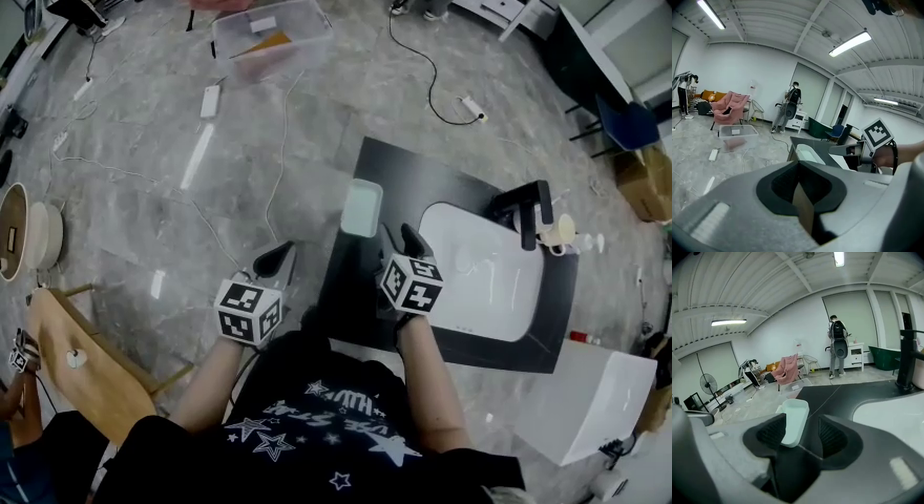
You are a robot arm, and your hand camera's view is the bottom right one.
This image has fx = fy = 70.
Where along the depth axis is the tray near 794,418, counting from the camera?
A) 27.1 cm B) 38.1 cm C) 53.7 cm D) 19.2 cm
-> D
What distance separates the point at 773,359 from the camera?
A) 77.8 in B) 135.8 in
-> B
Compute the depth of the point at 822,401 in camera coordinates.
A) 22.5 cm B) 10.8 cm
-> A
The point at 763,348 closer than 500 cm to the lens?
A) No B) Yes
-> B
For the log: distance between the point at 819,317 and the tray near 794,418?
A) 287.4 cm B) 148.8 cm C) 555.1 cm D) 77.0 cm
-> A
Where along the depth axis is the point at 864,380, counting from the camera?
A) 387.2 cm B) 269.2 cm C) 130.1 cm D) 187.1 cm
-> C
